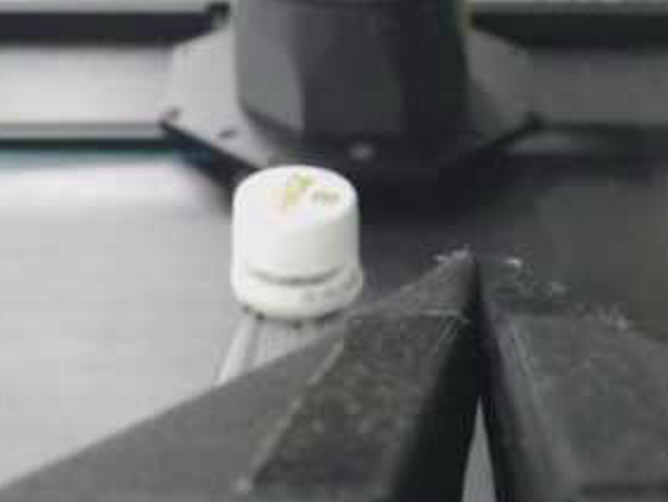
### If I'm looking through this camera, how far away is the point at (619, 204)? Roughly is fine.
29in

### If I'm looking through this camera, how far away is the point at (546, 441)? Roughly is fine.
4in

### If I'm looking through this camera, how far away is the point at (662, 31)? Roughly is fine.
36in

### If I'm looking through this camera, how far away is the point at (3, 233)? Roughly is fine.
29in

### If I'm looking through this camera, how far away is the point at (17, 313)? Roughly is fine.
26in

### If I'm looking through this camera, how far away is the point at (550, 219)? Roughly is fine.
29in

